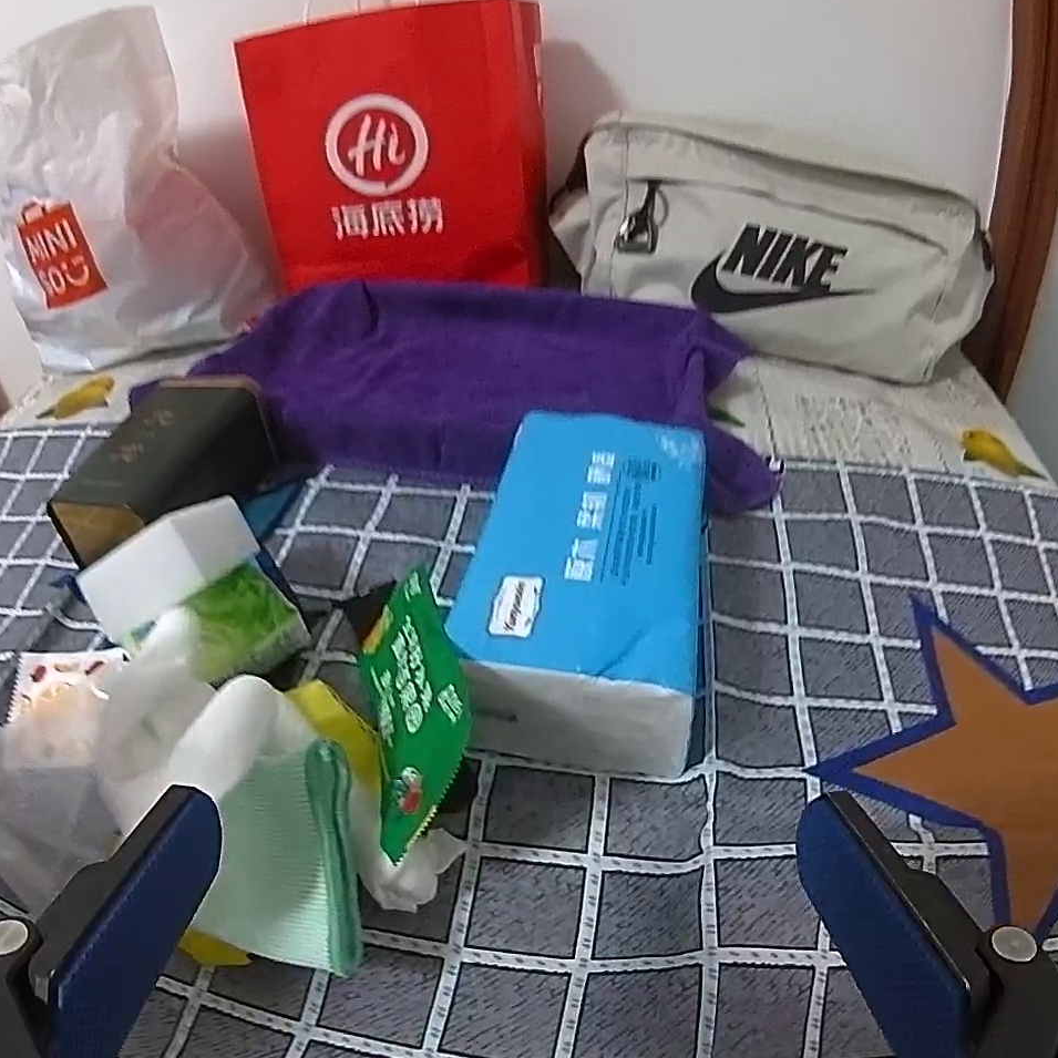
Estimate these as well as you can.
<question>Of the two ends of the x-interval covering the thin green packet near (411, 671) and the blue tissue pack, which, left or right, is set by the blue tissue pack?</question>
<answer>Right</answer>
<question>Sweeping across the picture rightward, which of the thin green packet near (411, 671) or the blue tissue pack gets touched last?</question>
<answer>The blue tissue pack</answer>
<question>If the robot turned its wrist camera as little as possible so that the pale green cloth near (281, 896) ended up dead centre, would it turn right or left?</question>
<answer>Left</answer>
